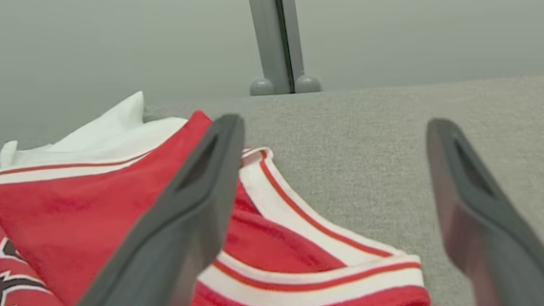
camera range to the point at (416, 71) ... 0.666 m.
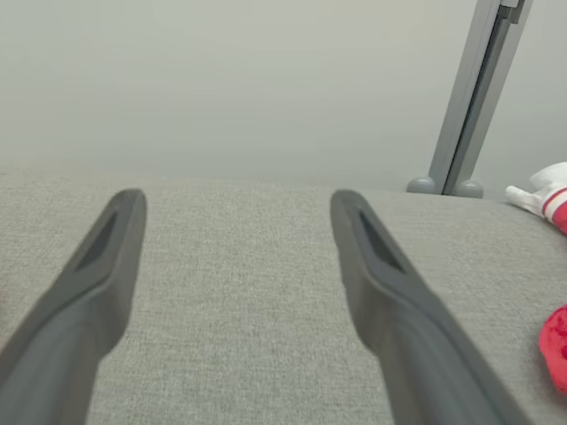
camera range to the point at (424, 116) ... 0.679 m.
